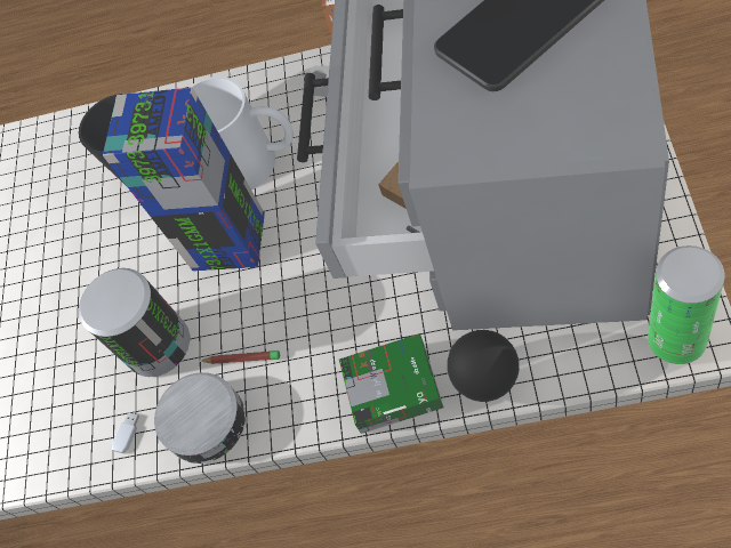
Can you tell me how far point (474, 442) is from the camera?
170.5 cm

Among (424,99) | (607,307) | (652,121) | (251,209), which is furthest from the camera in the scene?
(251,209)

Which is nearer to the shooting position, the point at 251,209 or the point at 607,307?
the point at 607,307

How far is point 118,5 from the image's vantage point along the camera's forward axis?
2.515 meters

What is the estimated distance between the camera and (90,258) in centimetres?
104.8

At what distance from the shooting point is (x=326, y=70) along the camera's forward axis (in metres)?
1.087

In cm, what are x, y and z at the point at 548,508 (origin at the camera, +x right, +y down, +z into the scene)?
(32.6, 41.7, 161.8)

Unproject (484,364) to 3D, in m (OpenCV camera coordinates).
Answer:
(0.106, 0.081, 0.813)

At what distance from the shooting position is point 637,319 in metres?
0.867

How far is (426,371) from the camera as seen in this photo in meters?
0.862

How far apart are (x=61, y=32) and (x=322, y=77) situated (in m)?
1.671

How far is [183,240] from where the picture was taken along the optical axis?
3.114 feet

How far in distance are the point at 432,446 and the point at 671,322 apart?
99.8 cm

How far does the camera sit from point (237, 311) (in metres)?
0.972

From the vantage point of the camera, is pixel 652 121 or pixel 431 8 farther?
pixel 431 8

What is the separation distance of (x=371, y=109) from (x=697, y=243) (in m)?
0.352

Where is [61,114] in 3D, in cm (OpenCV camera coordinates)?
(-39.1, -20.5, 117.1)

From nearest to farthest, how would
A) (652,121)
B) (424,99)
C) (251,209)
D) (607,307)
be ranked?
1. (652,121)
2. (424,99)
3. (607,307)
4. (251,209)

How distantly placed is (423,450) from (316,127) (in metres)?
0.839

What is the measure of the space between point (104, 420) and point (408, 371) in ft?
1.066

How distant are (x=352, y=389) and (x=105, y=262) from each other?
0.355m

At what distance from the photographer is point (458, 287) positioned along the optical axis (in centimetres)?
82.6
